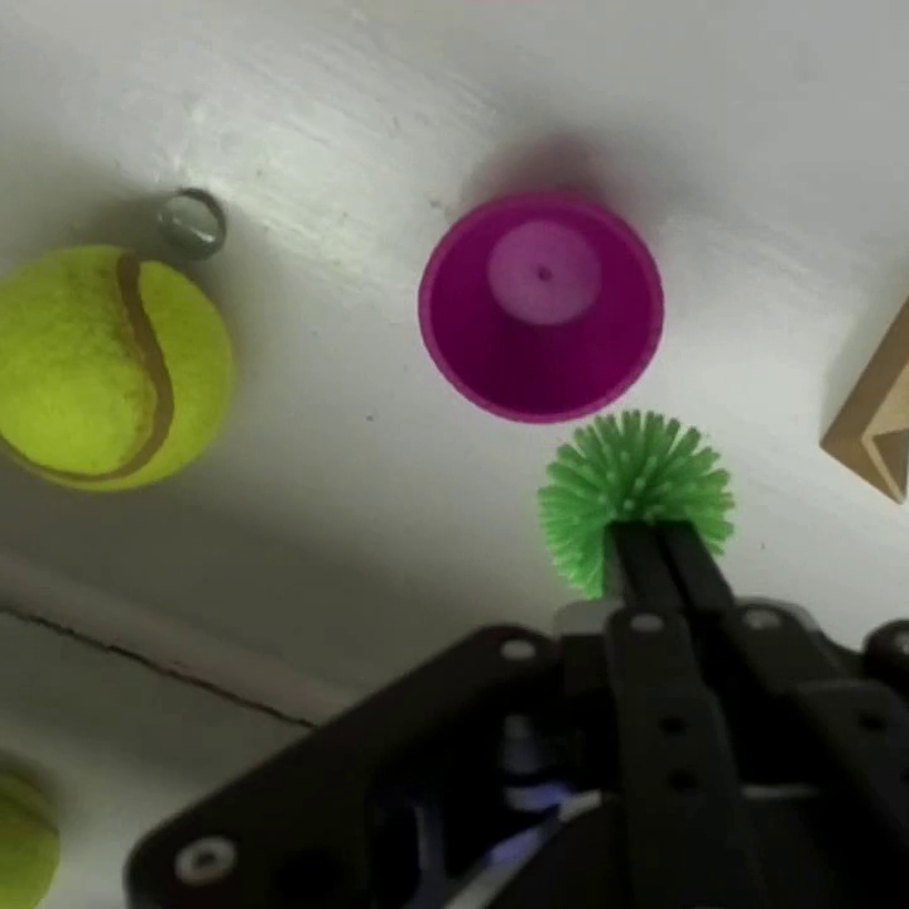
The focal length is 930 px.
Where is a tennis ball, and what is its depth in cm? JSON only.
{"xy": [100, 349], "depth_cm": 21.7}
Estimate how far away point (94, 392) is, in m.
0.22
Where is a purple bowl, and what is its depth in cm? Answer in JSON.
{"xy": [543, 292], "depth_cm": 24.5}
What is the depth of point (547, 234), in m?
0.24
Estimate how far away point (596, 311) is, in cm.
24.0
